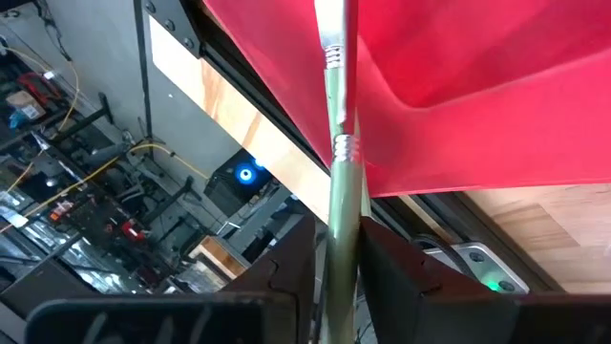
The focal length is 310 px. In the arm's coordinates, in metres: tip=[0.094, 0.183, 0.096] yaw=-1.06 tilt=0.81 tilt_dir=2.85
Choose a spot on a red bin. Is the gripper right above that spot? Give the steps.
Red bin: pixel (477, 86)
Spot straight below the gripper: (450, 84)
Offset right in the picture ≈ 0.014 m
Offset up in the picture ≈ 0.004 m
Picture right, in the arm's axes = (cos(yaw), sin(yaw)) = (cos(-1.06), sin(-1.06)) = (0.489, -0.872)
Picture up, in the arm's axes = (-sin(yaw), cos(yaw)) = (0.872, 0.489)
Move = offset right × picture right + offset up × picture up = 0.014 × (0.489, -0.872) + 0.004 × (0.872, 0.489) = (0.010, -0.010) m
Target = tip + move = (0.094, 0.183) + (0.010, -0.010) = (0.104, 0.173) m
Length of the move = √(0.010² + (-0.010)²) = 0.014 m
Lined up (within 0.02 m)? 0.014 < 0.02, so yes
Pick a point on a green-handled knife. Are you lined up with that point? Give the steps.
Green-handled knife: pixel (341, 182)
Spot straight below the gripper: (450, 84)
Offset right in the picture ≈ -0.001 m
Offset up in the picture ≈ 0.025 m (measured parallel to the ground, though from here the point appears below the landing spot)
Picture right, in the arm's axes = (cos(yaw), sin(yaw)) = (cos(-1.06), sin(-1.06)) = (0.489, -0.872)
Picture up, in the arm's axes = (-sin(yaw), cos(yaw)) = (0.872, 0.489)
Move = offset right × picture right + offset up × picture up = -0.001 × (0.489, -0.872) + 0.025 × (0.872, 0.489) = (0.021, 0.013) m
Target = tip + move = (0.094, 0.183) + (0.021, 0.013) = (0.115, 0.196) m
Length of the move = √(0.021² + 0.013²) = 0.025 m
Lined up (within 0.02 m)? 0.025 ≥ 0.02, so no
